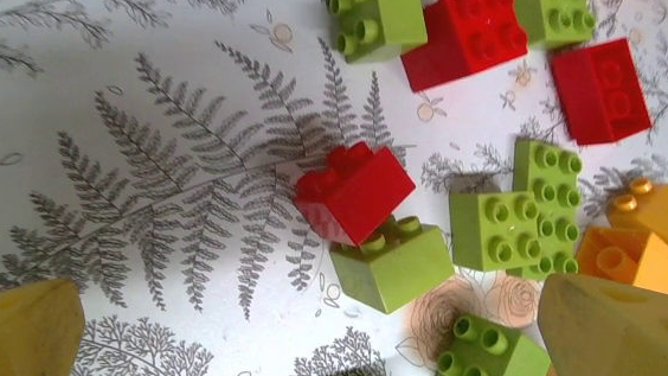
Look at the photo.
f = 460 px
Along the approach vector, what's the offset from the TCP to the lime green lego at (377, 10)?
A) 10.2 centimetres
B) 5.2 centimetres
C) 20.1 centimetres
A
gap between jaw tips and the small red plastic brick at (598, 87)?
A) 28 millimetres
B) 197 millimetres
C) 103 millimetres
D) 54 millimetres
B
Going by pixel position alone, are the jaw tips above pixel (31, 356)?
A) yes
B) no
A
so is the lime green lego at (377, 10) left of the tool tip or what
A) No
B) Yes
A
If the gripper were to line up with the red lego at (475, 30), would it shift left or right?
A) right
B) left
A
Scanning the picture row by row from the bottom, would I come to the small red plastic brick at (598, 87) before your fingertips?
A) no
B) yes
A
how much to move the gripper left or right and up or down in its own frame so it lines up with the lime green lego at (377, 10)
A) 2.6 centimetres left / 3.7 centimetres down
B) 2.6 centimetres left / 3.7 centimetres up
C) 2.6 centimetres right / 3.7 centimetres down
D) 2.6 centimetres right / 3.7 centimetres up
D
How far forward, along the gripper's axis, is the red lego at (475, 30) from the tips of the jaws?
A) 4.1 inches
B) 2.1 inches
A
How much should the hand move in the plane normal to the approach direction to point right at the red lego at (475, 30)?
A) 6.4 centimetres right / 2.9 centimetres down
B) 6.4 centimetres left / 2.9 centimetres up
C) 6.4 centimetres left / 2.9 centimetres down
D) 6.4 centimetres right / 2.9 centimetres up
D
